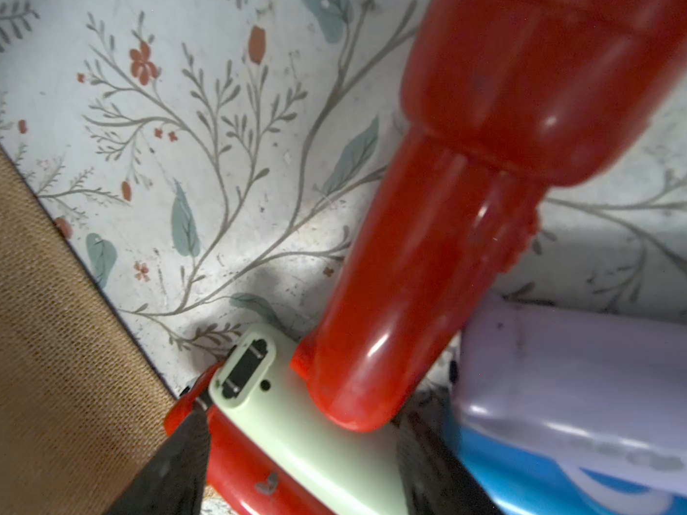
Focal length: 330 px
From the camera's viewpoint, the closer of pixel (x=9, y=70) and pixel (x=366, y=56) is pixel (x=366, y=56).
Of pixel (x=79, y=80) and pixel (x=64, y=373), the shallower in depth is pixel (x=79, y=80).
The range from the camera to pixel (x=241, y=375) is 0.113 meters.
